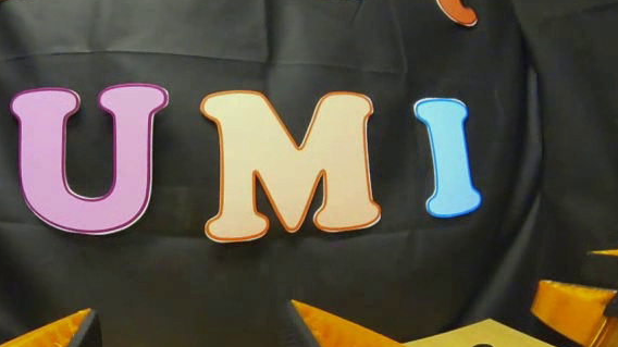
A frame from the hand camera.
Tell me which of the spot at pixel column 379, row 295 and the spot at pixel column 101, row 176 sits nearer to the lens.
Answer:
the spot at pixel column 101, row 176
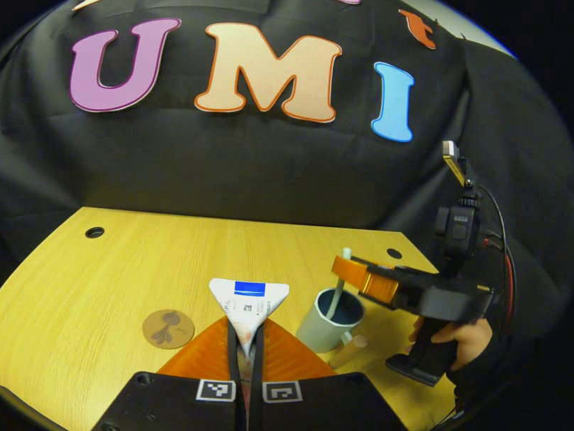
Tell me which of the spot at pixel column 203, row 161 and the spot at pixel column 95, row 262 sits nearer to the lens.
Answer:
the spot at pixel column 95, row 262
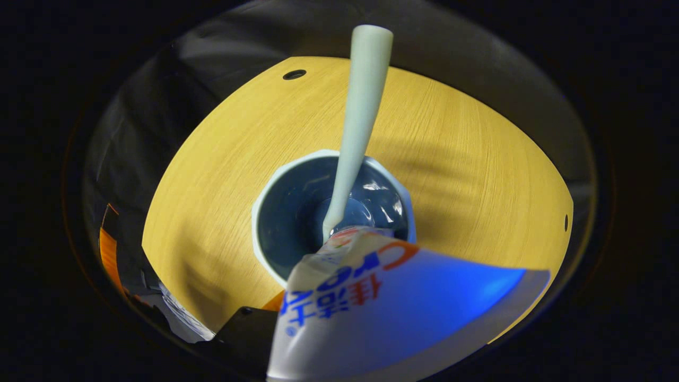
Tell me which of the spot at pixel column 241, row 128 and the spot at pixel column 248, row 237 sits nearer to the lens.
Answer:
the spot at pixel column 248, row 237
